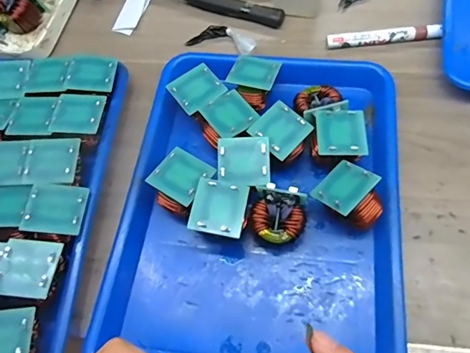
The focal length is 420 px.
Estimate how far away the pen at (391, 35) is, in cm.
49.1
